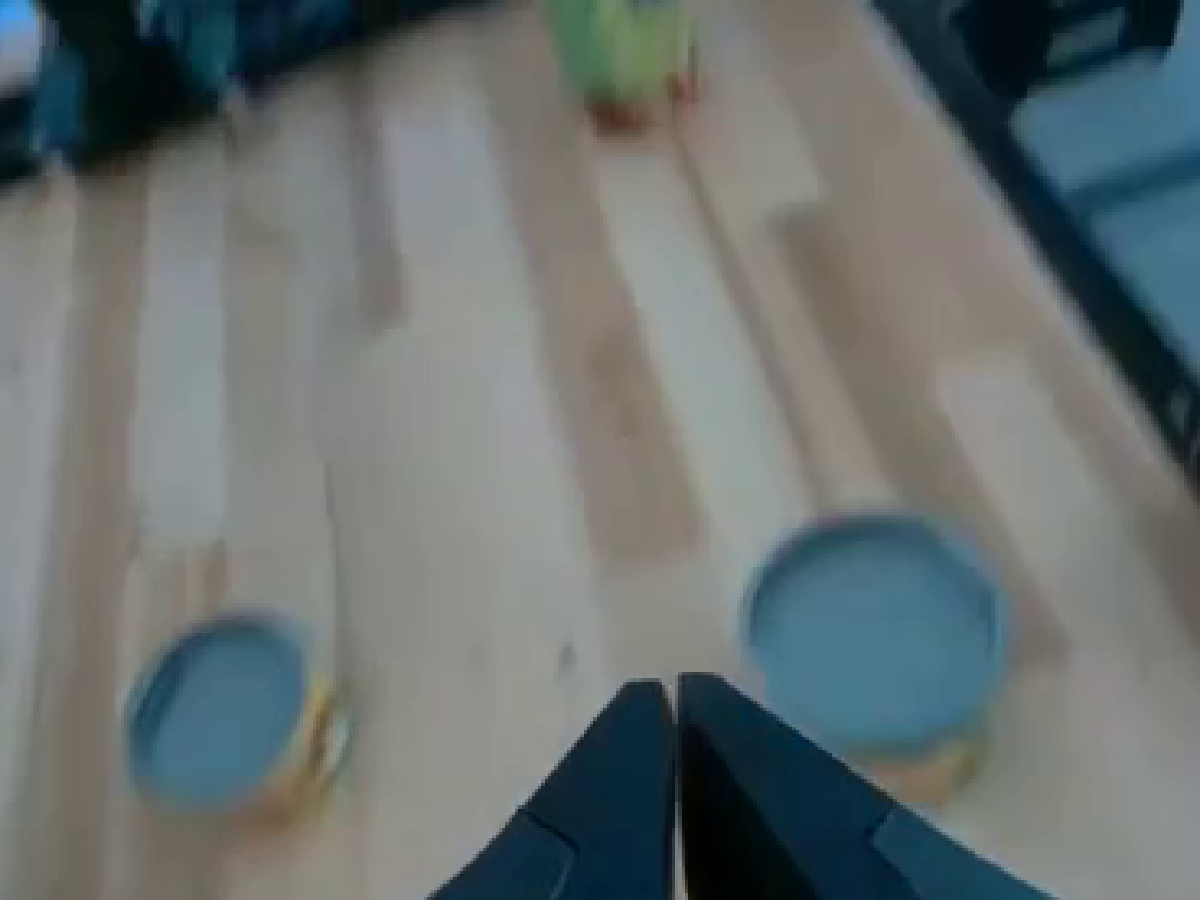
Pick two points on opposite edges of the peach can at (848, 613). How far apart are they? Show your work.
Actual span ~ 6.4 cm
Opposite edges: (768, 560), (985, 705)
Span in pixels = sqrt((985 - 768)**2 + (705 - 560)**2) = 261 px
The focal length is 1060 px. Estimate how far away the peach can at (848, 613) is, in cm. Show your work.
Distance from the camera = focal length * actual span / span in pixels = 1060 * 6.4 / 261 = 26.0 cm
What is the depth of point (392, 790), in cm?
33.4
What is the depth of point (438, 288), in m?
0.449
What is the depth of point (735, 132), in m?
0.450
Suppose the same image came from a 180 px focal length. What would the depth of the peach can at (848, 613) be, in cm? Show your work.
Distance from the camera = focal length * actual span / span in pixels = 180 * 6.4 / 261 = 4.4 cm
